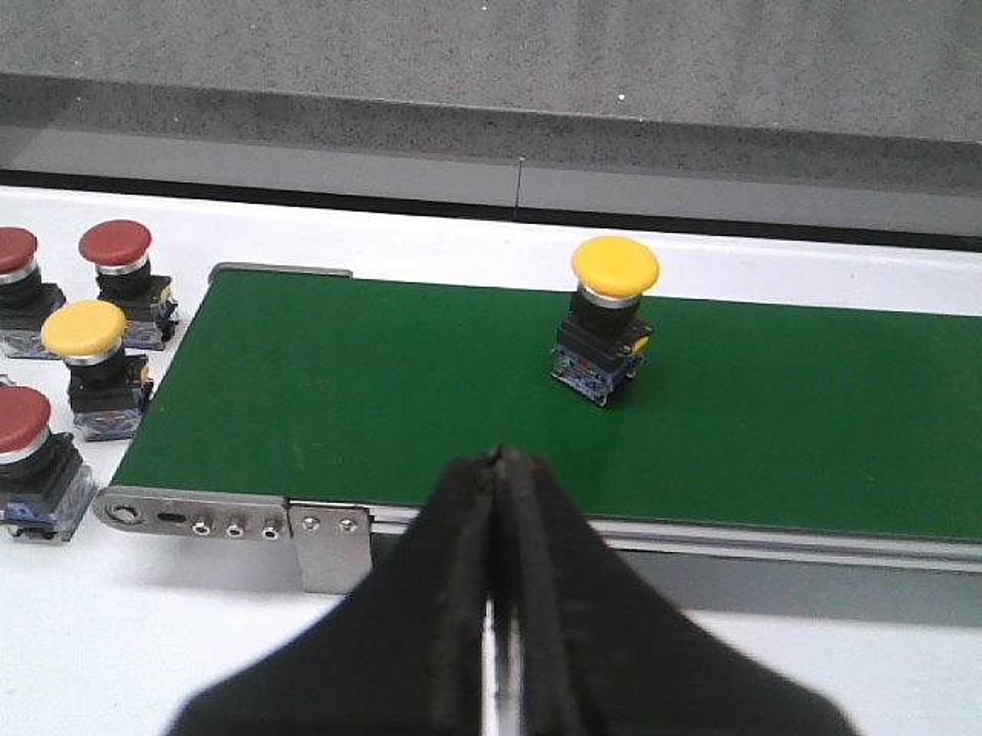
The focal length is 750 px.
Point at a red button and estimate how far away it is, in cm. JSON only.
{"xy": [117, 241], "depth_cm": 42.6}
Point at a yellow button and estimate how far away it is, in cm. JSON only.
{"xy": [611, 264], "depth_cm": 32.9}
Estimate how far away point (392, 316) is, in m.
0.403
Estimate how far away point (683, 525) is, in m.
0.318
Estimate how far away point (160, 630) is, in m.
0.341
